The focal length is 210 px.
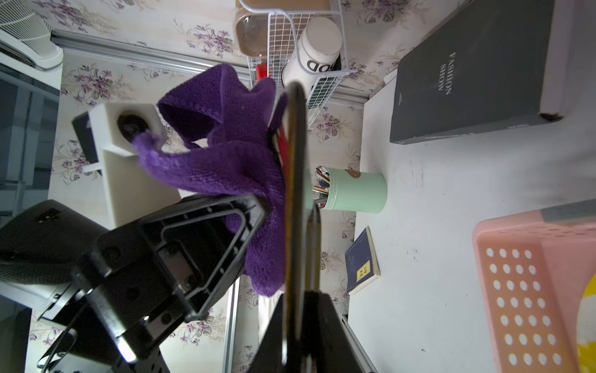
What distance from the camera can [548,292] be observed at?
0.725 feet

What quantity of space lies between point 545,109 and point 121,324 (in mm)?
396

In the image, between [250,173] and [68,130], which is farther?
[68,130]

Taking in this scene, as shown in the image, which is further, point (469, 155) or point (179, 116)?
point (469, 155)

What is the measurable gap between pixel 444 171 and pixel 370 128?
1.093 feet

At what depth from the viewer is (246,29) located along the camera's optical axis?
34.4 cm

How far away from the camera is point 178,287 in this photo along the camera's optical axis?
4.66 inches

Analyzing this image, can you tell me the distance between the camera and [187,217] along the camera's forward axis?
4.76 inches

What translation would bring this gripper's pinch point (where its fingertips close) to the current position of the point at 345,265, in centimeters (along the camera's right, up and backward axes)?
(16.5, -22.2, -66.9)

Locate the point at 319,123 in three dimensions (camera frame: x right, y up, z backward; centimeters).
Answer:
(7.2, 21.1, -76.2)

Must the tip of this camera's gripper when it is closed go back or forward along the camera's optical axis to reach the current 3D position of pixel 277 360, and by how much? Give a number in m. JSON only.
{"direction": "back", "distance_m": 0.035}

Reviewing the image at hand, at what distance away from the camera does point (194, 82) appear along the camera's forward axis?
5.64 inches

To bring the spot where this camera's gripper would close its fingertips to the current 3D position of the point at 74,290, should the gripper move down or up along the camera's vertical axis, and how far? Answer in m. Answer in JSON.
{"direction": "down", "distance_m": 0.027}

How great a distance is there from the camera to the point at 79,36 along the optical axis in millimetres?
587

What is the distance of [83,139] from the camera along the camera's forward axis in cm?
13.0

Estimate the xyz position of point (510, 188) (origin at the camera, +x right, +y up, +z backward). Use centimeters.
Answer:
(27.5, -0.4, -27.2)

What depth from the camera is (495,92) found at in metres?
0.265

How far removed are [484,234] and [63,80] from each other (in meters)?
1.023

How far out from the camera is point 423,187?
1.390ft

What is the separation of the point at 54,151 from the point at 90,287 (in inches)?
31.40

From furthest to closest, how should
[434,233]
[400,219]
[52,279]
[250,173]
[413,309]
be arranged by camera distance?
[400,219] → [413,309] → [434,233] → [52,279] → [250,173]

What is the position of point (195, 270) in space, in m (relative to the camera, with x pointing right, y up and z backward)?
(-0.062, -0.047, -0.123)

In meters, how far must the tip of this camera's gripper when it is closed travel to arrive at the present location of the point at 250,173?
0.062

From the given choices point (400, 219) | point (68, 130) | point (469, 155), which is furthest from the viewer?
point (68, 130)

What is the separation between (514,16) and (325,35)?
23.1 centimetres

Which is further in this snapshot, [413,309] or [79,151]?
[79,151]

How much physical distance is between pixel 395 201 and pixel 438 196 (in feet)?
0.436
